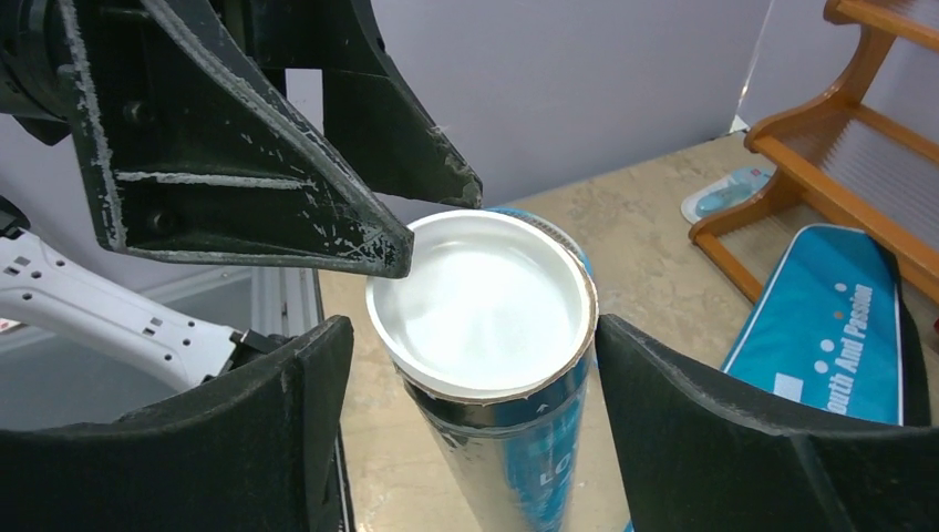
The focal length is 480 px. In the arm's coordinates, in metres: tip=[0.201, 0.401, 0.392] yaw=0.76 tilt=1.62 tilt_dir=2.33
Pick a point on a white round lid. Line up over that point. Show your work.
White round lid: at (484, 321)
Where the gripper would land: (473, 322)
Gap right in the picture ≈ 0.004 m
Gap up in the picture ≈ -0.005 m
Picture right, in the arm's axes = (cos(yaw), sin(yaw)) = (cos(0.76), sin(0.76)) = (0.725, 0.689)
Picture up, in the arm's axes = (-sin(yaw), cos(yaw)) = (-0.689, 0.725)
Move = gap right × picture right + gap up × picture up = 0.004 × (0.725, 0.689) + (-0.005) × (-0.689, 0.725) = (0.006, -0.001) m
Goal = tip + move = (0.201, 0.401) + (0.006, -0.001) = (0.207, 0.400) m
Length of the move = √(0.006² + (-0.001)²) = 0.006 m
Lined up before the move (within 0.02 m)? 0.006 < 0.02, so yes
